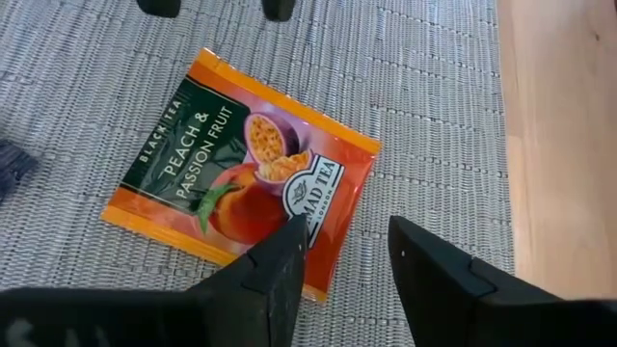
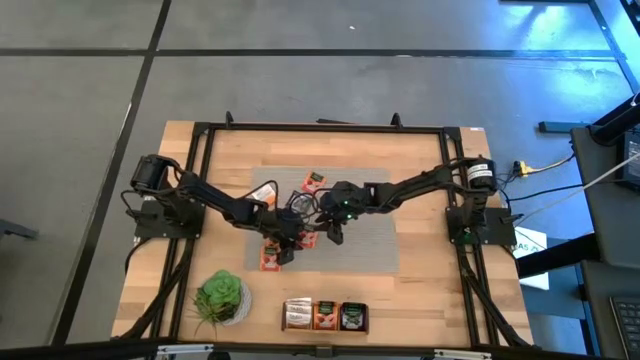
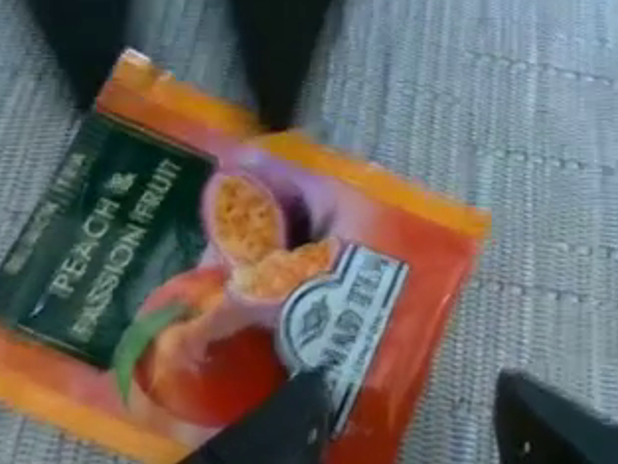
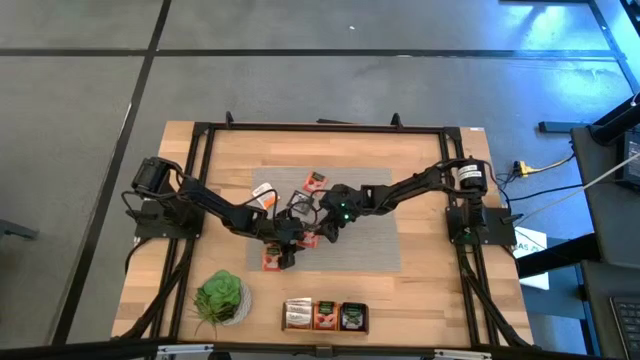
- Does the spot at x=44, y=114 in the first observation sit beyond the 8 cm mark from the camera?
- yes
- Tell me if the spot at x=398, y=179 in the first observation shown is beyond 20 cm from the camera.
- no
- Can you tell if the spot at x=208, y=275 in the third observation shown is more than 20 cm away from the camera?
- no
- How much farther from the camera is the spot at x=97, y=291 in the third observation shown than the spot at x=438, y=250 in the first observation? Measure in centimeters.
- 4.4 cm
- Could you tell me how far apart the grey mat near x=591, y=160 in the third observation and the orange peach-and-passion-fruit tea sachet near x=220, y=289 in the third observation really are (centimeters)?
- 9.9 cm
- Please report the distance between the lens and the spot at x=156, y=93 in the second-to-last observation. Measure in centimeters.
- 13.5 cm
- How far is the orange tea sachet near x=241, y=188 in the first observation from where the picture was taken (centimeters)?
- 11.6 cm
